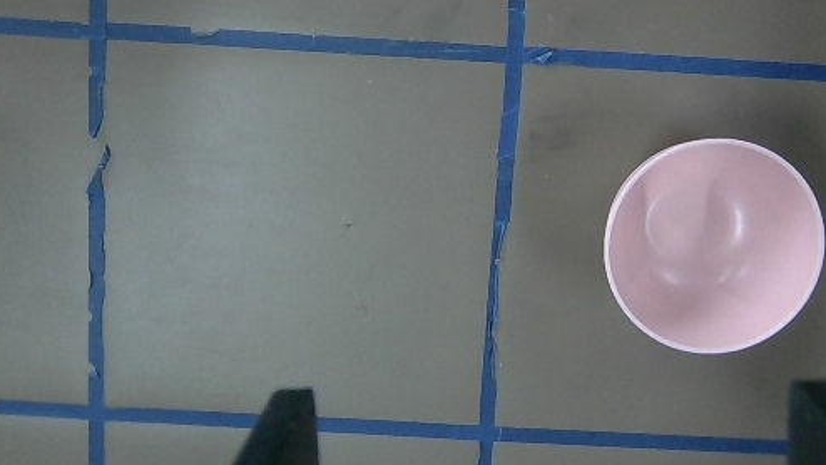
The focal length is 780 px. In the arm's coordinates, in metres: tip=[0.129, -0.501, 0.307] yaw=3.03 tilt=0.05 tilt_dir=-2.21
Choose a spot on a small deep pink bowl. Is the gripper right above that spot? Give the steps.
Small deep pink bowl: at (714, 228)
Going straight down, the gripper lands at: (503, 186)
Gap right in the picture ≈ 0.127 m
Gap up in the picture ≈ -0.029 m
Picture right, in the arm's axes = (cos(yaw), sin(yaw)) = (cos(3.03), sin(3.03)) = (-0.994, 0.111)
Picture up, in the arm's axes = (-sin(yaw), cos(yaw)) = (-0.111, -0.994)
Move = gap right * picture right + gap up * picture up = 0.127 * (-0.994, 0.111) + (-0.029) * (-0.111, -0.994) = (-0.123, 0.043) m
Target = tip + move = (0.129, -0.501) + (-0.123, 0.043) = (0.006, -0.458) m
Distance to move = sqrt((-0.123)^2 + 0.043^2) = 0.130 m
Lined up (within 0.02 m)? 0.130 >= 0.02, so no
